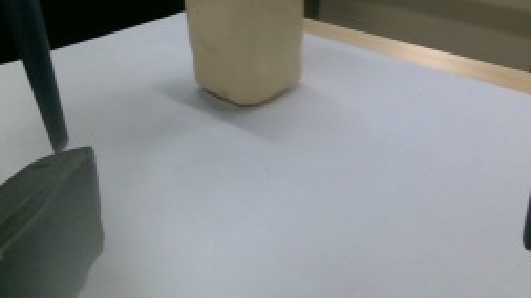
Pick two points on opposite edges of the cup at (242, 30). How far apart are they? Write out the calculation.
Real size: about 9.5 cm
Edges: (189, 30), (301, 30)
Apparent size = 301 - 189 = 112 px
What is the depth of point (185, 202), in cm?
29.0
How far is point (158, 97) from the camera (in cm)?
42.2
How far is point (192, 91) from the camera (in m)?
0.43
